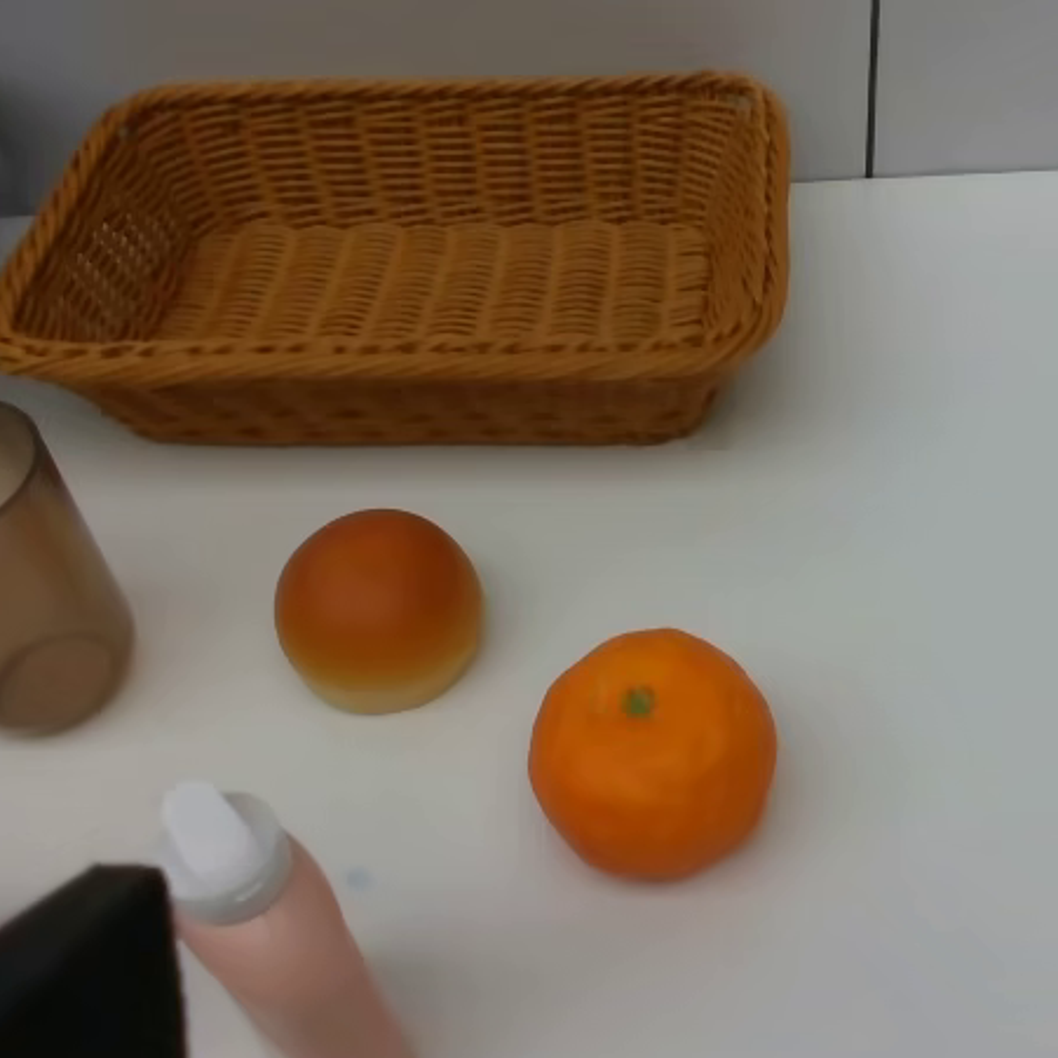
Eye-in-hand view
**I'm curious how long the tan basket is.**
29.9 cm

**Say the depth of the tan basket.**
65.2 cm

